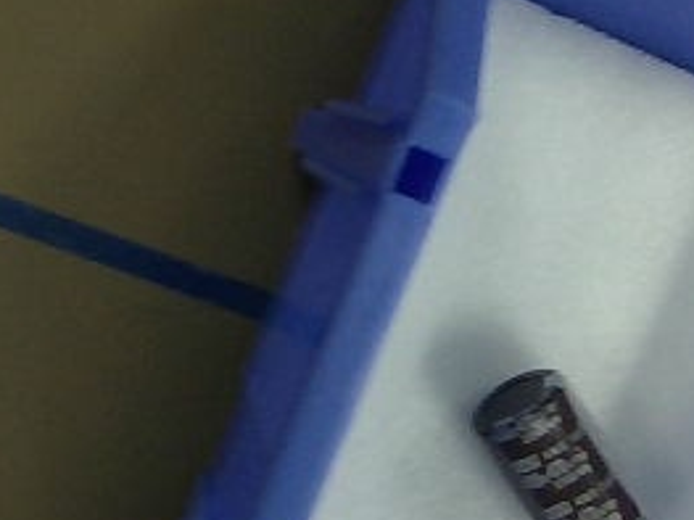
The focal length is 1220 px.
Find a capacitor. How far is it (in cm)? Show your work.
Location: (563, 471)
Edges: (518, 499), (600, 450)
Apparent size = sqrt((600 - 518)^2 + (499 - 450)^2) = 96 px
Real size ≈ 2.9 cm
Depth = focal length * real size / apparent size = 1220 * 2.9 / 96 = 36.9 cm
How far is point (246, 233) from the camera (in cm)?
38.4
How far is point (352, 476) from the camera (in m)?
0.387
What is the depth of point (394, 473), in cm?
38.9
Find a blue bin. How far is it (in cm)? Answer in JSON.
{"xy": [394, 238], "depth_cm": 25.7}
